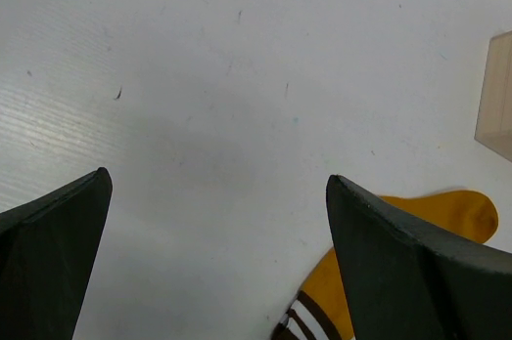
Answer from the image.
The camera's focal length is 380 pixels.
**Tell me how far the end effector's fingertips are from the striped cuff at (304, 336).**
0.284 metres.

